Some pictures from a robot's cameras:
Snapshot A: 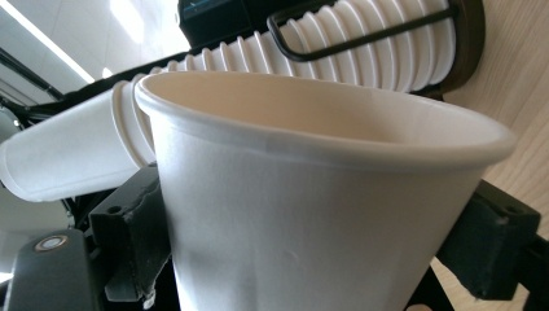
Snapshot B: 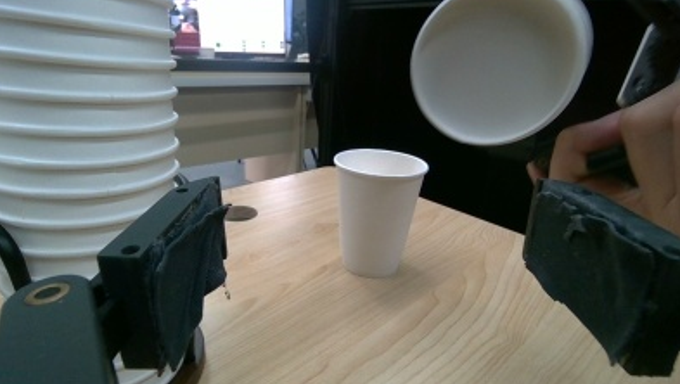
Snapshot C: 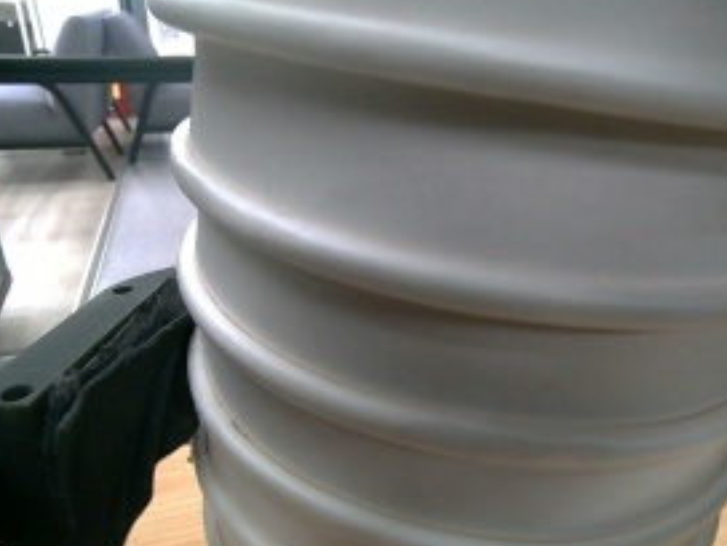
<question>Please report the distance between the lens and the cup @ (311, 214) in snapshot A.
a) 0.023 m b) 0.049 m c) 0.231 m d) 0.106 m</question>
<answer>b) 0.049 m</answer>
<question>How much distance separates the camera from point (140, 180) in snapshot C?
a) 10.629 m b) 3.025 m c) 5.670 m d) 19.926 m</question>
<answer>b) 3.025 m</answer>
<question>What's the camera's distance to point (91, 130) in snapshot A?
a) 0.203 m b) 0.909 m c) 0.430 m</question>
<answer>a) 0.203 m</answer>
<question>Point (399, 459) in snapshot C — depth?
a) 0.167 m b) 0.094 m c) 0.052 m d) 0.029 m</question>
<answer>c) 0.052 m</answer>
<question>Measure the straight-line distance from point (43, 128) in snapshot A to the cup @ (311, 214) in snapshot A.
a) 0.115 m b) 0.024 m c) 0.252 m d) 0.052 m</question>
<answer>c) 0.252 m</answer>
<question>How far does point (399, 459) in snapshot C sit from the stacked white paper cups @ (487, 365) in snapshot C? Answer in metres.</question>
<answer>0.013 m.</answer>
